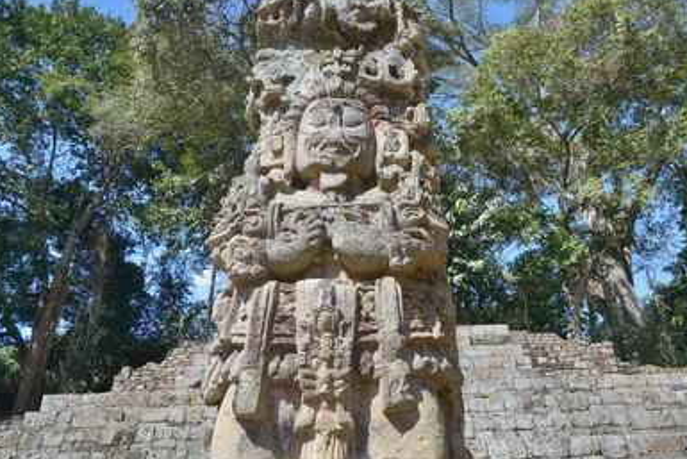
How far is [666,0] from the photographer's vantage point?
14.4 meters

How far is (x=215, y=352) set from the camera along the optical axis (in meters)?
3.51

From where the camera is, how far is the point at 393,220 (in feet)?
11.6

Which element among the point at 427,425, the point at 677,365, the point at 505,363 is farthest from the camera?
the point at 677,365

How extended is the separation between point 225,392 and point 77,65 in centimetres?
2107

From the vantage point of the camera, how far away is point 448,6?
2080 centimetres

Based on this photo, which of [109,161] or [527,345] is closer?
[527,345]

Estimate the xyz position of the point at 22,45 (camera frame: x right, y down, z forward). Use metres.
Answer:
(-11.04, -6.30, 21.41)

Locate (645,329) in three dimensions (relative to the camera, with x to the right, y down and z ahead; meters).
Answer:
(7.23, 2.40, 14.42)

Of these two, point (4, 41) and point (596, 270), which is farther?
point (4, 41)

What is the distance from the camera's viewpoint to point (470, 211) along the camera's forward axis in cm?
1494

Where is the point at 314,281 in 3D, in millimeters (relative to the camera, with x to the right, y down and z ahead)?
(-159, 293, 3423)

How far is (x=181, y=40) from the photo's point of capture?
618 inches

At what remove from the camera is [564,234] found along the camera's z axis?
46.3 feet

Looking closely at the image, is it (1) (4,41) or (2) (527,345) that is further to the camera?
(1) (4,41)

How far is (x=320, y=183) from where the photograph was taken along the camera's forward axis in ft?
12.8

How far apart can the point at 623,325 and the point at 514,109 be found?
5918mm

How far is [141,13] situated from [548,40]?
33.2ft

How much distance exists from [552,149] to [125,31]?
15149 mm

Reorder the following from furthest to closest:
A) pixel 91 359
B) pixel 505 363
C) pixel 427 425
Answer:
pixel 91 359 → pixel 505 363 → pixel 427 425

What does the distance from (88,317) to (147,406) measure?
1155cm

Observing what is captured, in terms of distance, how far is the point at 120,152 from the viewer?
19814mm

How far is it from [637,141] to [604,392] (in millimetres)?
7448
